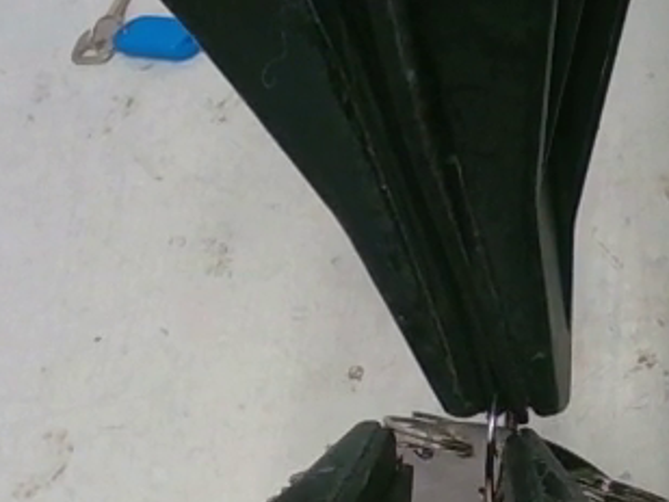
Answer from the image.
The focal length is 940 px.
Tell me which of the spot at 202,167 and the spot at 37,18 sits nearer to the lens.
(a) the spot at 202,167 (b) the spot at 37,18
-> a
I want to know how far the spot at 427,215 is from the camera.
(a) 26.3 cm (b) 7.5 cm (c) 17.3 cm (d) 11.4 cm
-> d
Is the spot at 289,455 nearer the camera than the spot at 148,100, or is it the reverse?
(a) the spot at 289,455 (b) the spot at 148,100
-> a
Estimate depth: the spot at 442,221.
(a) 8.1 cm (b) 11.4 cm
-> b
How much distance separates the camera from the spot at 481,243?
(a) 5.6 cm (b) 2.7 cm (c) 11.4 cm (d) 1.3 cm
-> c
